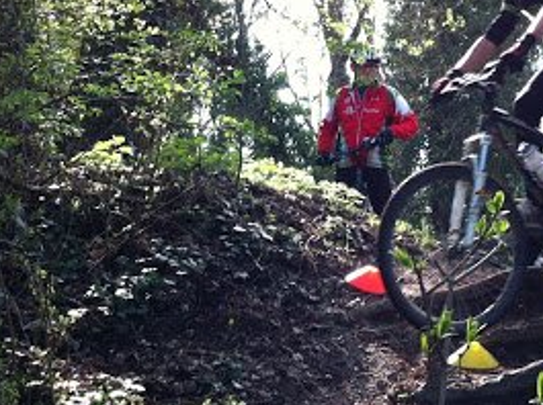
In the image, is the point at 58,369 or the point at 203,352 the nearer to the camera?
the point at 58,369

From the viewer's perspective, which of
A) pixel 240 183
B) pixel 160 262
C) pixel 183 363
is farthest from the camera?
pixel 240 183

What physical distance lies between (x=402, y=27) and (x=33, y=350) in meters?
13.6

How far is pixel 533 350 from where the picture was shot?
6.32 m

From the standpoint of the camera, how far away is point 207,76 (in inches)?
288

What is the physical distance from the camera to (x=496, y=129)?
6.33 metres

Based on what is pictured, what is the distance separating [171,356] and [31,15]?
2.33m

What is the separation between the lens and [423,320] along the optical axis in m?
6.07

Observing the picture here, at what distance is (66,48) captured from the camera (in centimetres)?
547

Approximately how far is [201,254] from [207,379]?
1.78 m

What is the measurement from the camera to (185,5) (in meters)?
7.15

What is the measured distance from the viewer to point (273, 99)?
14.0 meters

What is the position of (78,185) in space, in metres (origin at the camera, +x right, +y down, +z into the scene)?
(-1.29, -0.12, 7.71)

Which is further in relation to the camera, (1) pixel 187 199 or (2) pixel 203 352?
(1) pixel 187 199

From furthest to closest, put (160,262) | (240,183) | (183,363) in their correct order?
(240,183) → (160,262) → (183,363)

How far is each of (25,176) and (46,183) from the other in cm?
82

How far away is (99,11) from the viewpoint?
561 centimetres

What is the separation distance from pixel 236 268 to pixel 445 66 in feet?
38.1

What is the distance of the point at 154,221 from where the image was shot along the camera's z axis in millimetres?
7810

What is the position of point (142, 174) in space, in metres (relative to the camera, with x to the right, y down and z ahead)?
(-0.92, -0.20, 8.13)

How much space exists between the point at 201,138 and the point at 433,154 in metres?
11.6

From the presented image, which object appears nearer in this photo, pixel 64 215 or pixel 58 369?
pixel 58 369

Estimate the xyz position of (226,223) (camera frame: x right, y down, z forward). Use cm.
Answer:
(-32, 16, 818)
